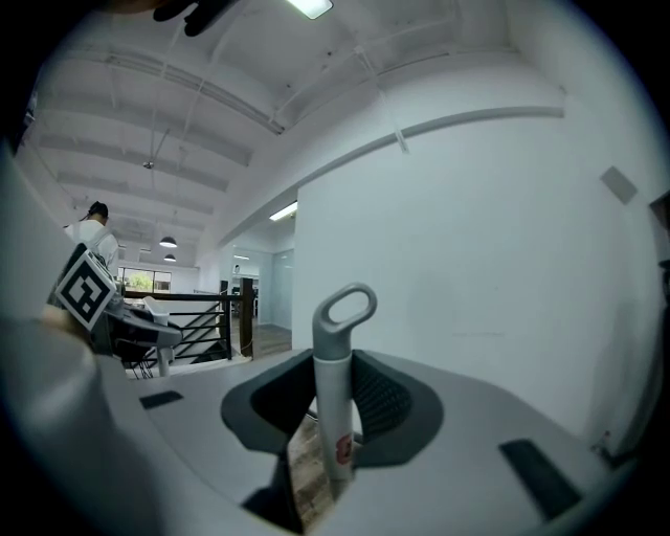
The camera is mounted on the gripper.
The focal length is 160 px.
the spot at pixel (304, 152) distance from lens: 1370mm
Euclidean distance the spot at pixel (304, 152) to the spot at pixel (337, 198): 787mm
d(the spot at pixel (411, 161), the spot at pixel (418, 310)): 850mm
